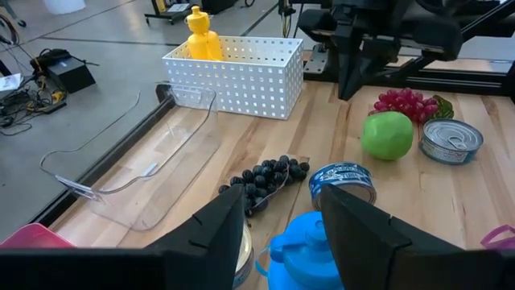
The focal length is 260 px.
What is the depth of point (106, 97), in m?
2.651
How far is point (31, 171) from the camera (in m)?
1.907
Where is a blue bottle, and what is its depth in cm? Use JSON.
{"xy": [302, 270], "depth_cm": 17.1}
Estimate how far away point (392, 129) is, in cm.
40.1
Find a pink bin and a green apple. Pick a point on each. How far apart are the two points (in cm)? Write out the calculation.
Pink bin: pixel (33, 236), depth ~ 33.5 cm
Green apple: pixel (387, 137), depth ~ 40.3 cm
Offset across the image ~ 50.9 cm
Depth offset = 40.3 - 33.5 = 6.8 cm
Distance = sqrt(offset across the image**2 + depth offset**2) = sqrt(50.9**2 + 6.8**2) = 51.4 cm
